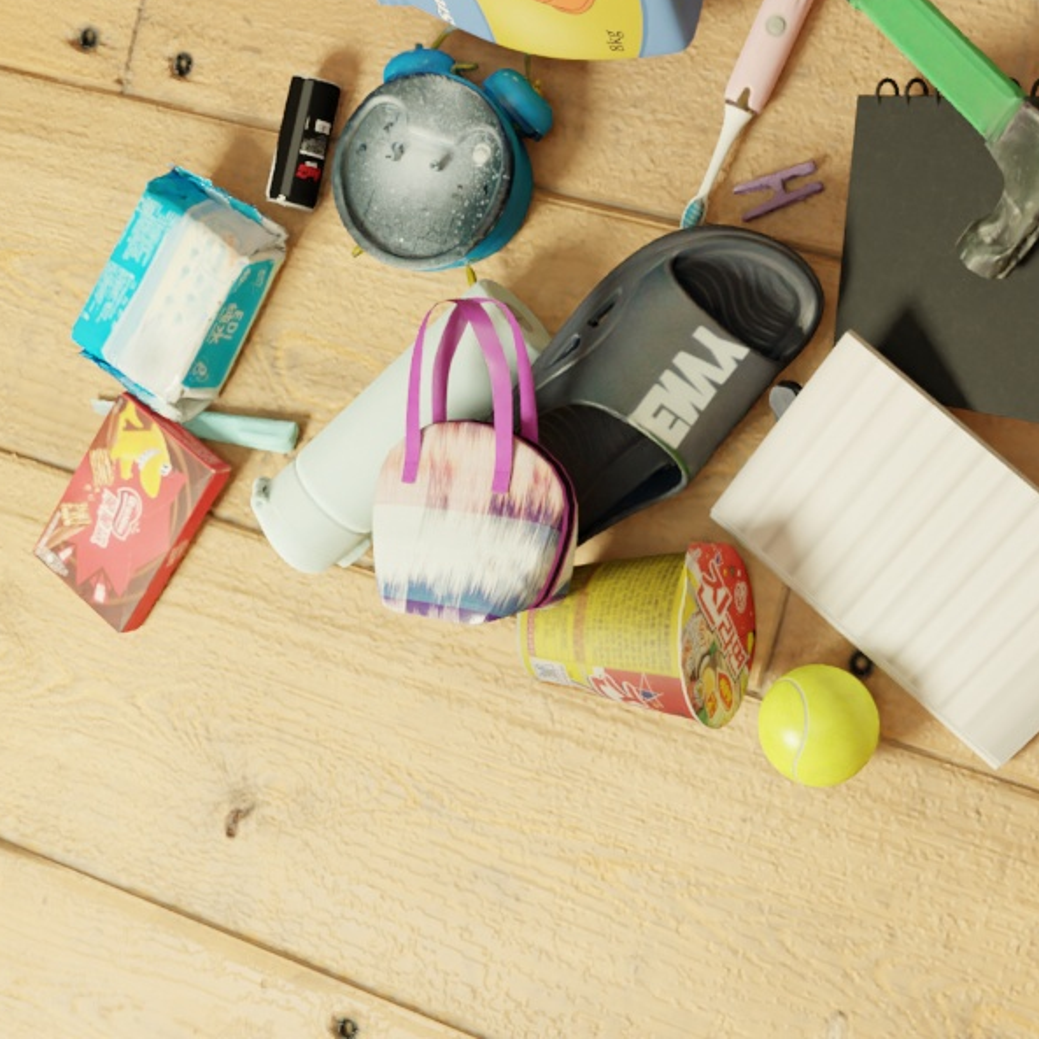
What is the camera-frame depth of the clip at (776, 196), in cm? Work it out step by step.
Opposite edges: (733, 193), (818, 164)
True span parallel to the image plane ≈ 5.2 cm
Span in the image = sqrt((818 - 733)^2 + (193 - 164)^2) = 90 px
Focal length ≈ 1610 px
Depth = focal length * true span / span in the image = 1610 * 5.2 / 90 = 93.0 cm
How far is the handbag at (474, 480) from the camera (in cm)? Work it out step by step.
Opposite edges: (486, 297), (462, 623)
True span parallel to the image plane ≈ 17.6 cm
Span in the image = sqrt((486 - 462)^2 + (623 - 297)^2) = 327 px
Depth = focal length * true span / span in the image = 1610 * 17.6 / 327 = 86.7 cm
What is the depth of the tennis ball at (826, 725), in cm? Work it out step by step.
Opposite edges: (756, 722), (880, 723)
True span parallel to the image plane ≈ 6.7 cm
Span in the image = sqrt((880 - 756)^2 + (723 - 722)^2) = 124 px
Depth = focal length * true span / span in the image = 1610 * 6.7 / 124 = 87.0 cm
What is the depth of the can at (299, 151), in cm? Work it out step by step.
Opposite edges: (318, 78), (290, 207)
True span parallel to the image plane ≈ 8.3 cm
Span in the image = sqrt((318 - 290)^2 + (207 - 78)^2) = 132 px
Depth = focal length * true span / span in the image = 1610 * 8.3 / 132 = 101.2 cm
